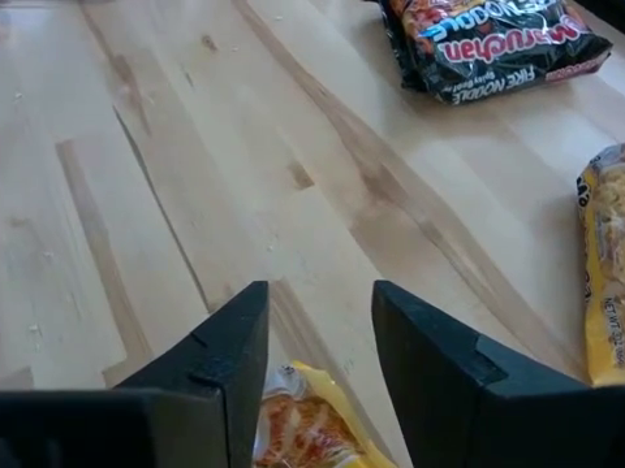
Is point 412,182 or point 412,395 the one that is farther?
point 412,182

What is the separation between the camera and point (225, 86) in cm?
29.5

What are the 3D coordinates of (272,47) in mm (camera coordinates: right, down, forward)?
(-30, -139, 315)

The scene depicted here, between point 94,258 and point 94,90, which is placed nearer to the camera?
point 94,258

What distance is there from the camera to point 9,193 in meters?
0.246

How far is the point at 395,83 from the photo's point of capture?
298mm

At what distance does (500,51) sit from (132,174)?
0.788ft

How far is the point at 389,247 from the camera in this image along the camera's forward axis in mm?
234

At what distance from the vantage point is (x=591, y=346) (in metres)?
0.198

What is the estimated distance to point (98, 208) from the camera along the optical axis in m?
0.242

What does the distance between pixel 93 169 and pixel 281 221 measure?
0.124m

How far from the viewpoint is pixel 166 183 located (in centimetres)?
25.2

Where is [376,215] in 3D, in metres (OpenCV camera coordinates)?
(0.036, -0.011, 0.245)

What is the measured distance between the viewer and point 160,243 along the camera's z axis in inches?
9.14

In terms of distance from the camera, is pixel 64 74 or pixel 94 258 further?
pixel 64 74

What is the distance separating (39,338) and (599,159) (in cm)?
30.3

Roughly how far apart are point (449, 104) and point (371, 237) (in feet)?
0.386
